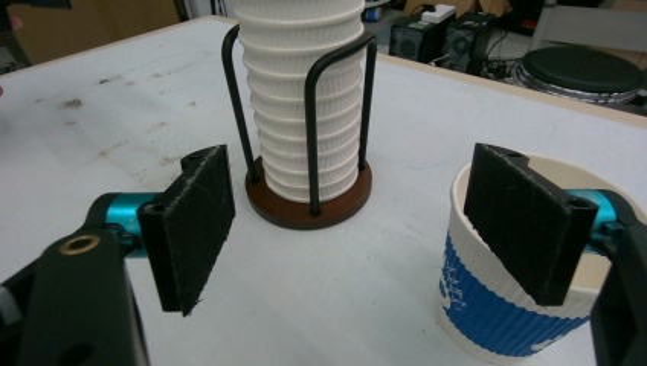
### how far apart point (87, 63) and point (528, 249)
A: 102.3 centimetres
B: 64.8 centimetres
C: 41.1 centimetres
B

### What's the range from the camera to point (72, 130)?
A: 37.1 centimetres
B: 20.9 centimetres
C: 11.8 centimetres
A

### What distance separates point (28, 231) from point (461, 23)?
A: 398.6 centimetres
B: 267.6 centimetres
C: 179.7 centimetres
C

### How far does point (87, 63) lie from the point of view of this shot?
A: 52.3 centimetres
B: 78.3 centimetres
C: 117.2 centimetres
D: 35.0 centimetres
A

### What's the camera's distance to point (461, 23)?
A: 90.8 centimetres
B: 159.0 centimetres
B

### between point (528, 249) and point (28, 231) which is further from camera
A: point (528, 249)
B: point (28, 231)
B

### Between point (548, 293) and point (69, 75), which is at greater depth?
A: point (548, 293)
B: point (69, 75)
B

### How distant is point (548, 293) from point (72, 130)?
A: 27.0 centimetres
B: 16.1 centimetres
C: 76.4 centimetres
D: 45.4 centimetres
D

